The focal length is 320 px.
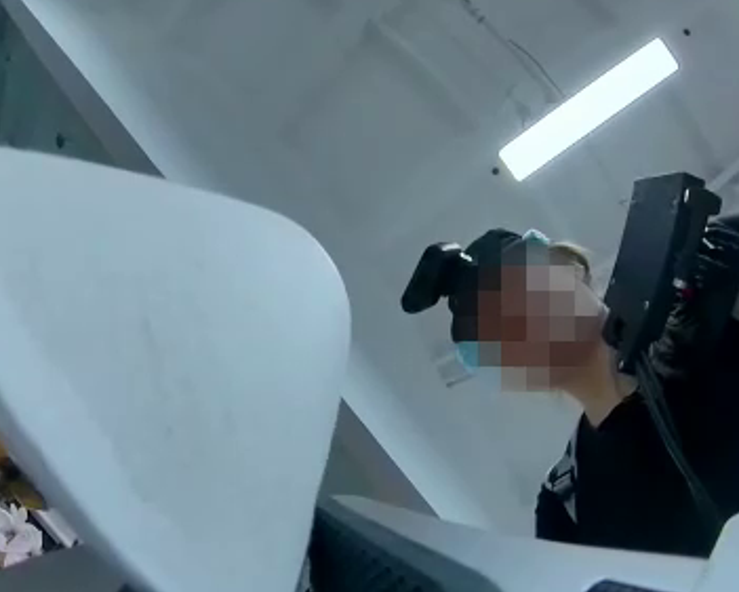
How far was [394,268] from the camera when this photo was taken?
2.59m

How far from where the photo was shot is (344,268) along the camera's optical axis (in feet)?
7.99

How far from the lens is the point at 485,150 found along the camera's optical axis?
220.7 centimetres

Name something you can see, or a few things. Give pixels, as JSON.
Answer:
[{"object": "white drum shade", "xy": [125, 346]}]

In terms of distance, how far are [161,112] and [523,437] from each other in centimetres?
387.5

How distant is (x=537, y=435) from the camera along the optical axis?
244.6 cm

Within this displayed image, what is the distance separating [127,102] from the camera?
155.7 cm

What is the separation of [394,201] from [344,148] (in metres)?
0.57

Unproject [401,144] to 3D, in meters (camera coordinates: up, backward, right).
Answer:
(1.133, -2.333, 0.257)

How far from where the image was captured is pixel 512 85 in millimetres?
1980

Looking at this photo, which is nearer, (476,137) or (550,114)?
(550,114)

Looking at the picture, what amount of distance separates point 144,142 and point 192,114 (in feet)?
2.88

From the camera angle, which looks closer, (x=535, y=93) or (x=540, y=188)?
(x=535, y=93)

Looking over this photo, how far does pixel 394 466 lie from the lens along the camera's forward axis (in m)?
1.52

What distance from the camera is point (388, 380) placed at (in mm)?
2248

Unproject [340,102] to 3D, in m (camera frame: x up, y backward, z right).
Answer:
(1.516, -2.328, -0.183)

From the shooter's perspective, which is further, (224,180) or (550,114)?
(224,180)

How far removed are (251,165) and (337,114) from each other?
776 millimetres
